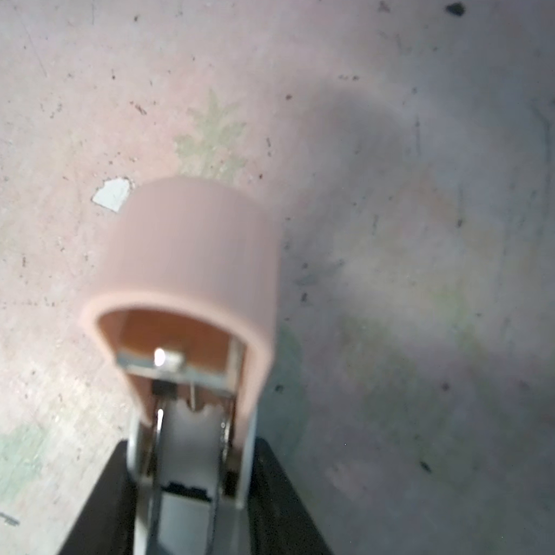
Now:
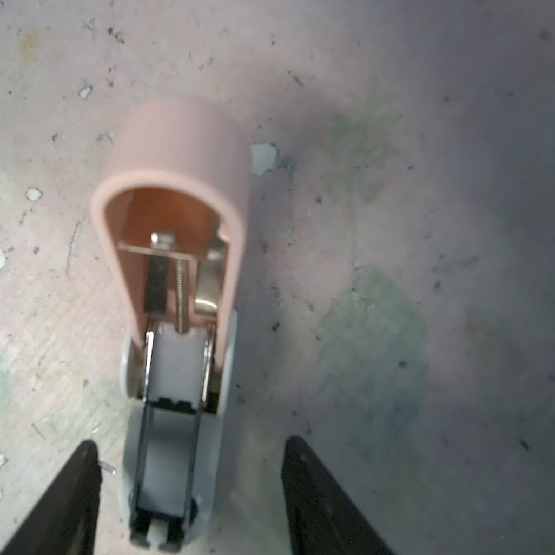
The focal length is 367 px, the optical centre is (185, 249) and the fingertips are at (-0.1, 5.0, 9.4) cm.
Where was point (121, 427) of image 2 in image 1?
[19, 479]
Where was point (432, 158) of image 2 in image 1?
[281, 162]
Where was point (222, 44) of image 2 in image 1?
[68, 89]
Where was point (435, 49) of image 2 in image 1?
[269, 48]
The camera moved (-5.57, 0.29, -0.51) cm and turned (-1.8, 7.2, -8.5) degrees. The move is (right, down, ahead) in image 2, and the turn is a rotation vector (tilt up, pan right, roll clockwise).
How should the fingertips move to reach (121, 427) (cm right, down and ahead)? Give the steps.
Match in image 1: (19, 479)
Lens distortion: small
Corrected for the turn = (19, 479) rotated by (1.8, -7.2, 8.5) degrees = (-71, 448)
Shift in x = -71 - 121 = -192 px
Pixels from centre = -71 - 185 = -256 px
Depth = (focal length * move right - pixels from centre * move ahead) / shift = (367 * (-5.57) - (-256) * (-0.51)) / (-192) = (-2044.19 - 130.56) / (-192) = -2174.75 / (-192) = 11.3 cm
Right of the camera ≈ -2.0 cm
Down from the camera ≈ 5.1 cm
Offset = (right, down, depth) - fingertips = (-2.0, 5.1, 11.3) - (-0.1, 5.0, 9.4) = (-1.9, 0.1, 1.9) cm
Would the fingertips close on that exact spot? no
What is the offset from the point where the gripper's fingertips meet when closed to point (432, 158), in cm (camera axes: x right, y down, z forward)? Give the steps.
Match in image 1: (281, 162)
Lens distortion: small
Corrected for the turn = (281, 162) rotated by (1.8, -7.2, 8.5) degrees = (246, 164)
Shift in x = 246 - 432 = -186 px
Pixels from centre = 246 - 185 = 61 px
Depth = (focal length * move right - pixels from centre * move ahead) / shift = (367 * (-5.57) - 61 * (-0.51)) / (-186) = (-2044.19 - (-31.11)) / (-186) = -2013.08 / (-186) = 10.8 cm
Right of the camera ≈ 7.3 cm
Down from the camera ≈ -2.5 cm
Offset = (right, down, depth) - fingertips = (7.3, -2.5, 10.8) - (-0.1, 5.0, 9.4) = (7.4, -7.5, 1.4) cm
Would the fingertips close on that exact spot? no
